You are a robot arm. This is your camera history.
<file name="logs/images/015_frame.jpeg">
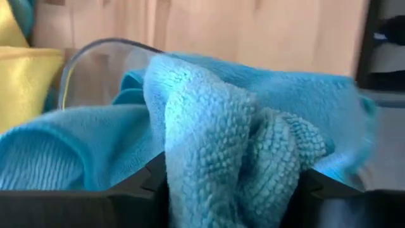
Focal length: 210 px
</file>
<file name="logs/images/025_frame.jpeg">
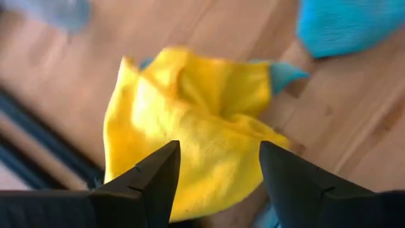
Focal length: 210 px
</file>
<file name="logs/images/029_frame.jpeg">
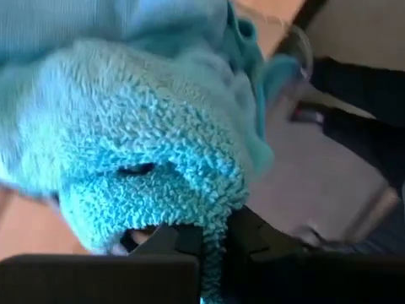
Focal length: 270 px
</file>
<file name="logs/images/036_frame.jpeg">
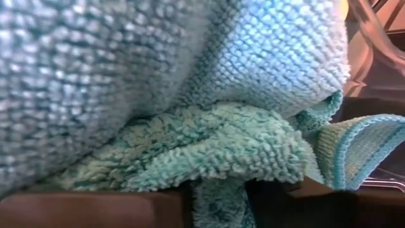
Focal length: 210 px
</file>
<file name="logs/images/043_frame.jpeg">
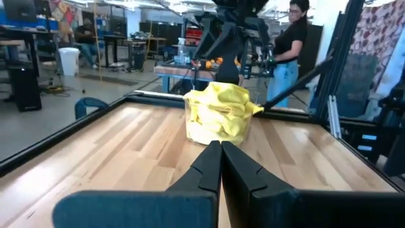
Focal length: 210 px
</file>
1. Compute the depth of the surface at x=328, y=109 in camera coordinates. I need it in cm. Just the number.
71.2
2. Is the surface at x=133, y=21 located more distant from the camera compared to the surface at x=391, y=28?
yes
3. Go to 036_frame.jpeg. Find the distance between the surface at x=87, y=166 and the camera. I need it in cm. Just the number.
6.8
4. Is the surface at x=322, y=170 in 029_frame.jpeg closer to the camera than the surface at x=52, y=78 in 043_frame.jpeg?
yes
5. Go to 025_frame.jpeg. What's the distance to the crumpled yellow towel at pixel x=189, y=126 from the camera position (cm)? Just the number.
17.5
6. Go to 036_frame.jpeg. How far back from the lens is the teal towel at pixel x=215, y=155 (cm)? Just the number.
6.7
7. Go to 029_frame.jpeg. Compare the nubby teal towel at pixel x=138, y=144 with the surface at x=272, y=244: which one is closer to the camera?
surface at x=272, y=244
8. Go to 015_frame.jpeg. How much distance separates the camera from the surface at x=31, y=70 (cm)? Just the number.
15.8
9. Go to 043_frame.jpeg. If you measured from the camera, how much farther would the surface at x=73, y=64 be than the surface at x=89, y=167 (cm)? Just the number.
406.9
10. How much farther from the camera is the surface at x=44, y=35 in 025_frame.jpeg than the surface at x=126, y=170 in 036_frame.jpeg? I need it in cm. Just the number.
21.8
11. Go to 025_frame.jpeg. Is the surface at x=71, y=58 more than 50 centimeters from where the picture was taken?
no
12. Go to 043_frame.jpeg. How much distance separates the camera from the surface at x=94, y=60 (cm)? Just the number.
469.3
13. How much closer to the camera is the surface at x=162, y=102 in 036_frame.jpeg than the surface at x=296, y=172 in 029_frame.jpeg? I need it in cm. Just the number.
112.8
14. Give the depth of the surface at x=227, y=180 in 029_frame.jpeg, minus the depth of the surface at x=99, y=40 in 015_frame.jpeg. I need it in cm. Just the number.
-12.7
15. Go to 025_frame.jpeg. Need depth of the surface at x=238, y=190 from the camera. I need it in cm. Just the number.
19.0
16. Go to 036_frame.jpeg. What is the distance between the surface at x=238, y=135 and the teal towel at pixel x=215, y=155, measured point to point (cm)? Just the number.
1.1
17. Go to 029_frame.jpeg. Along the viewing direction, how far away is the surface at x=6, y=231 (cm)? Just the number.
30.8
